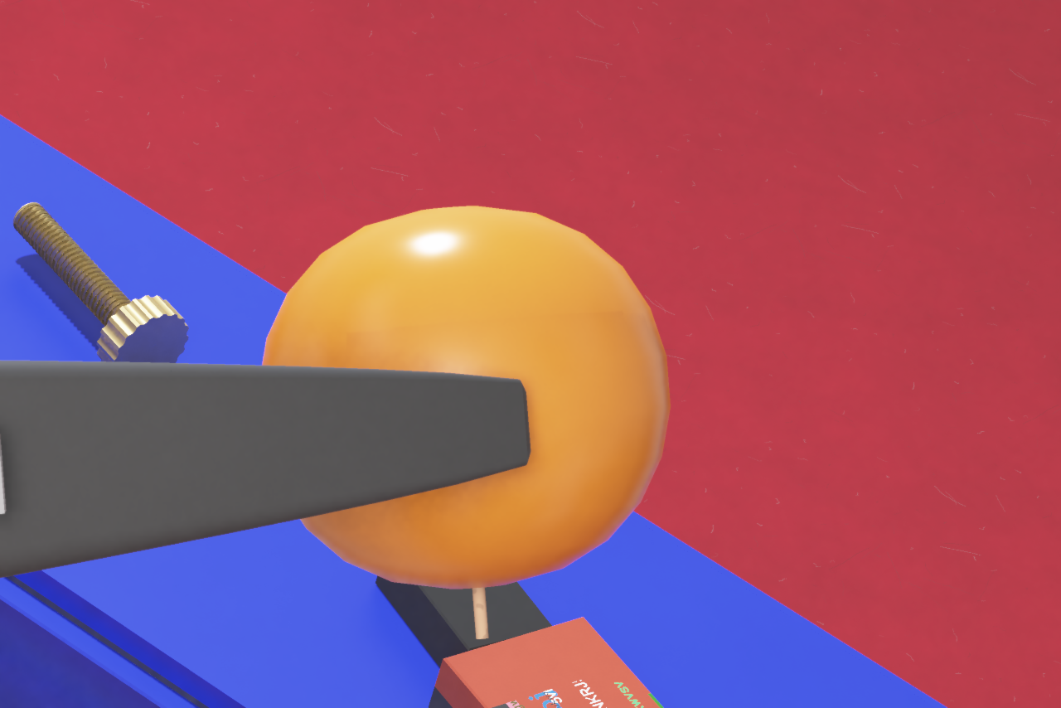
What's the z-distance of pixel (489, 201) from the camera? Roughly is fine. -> around 284 cm
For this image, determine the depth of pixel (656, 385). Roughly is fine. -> around 78 cm
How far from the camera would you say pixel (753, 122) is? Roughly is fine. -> around 301 cm
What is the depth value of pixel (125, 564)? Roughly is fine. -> around 165 cm
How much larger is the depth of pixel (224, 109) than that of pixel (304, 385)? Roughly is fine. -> around 214 cm
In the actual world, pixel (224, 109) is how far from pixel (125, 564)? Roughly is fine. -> around 123 cm
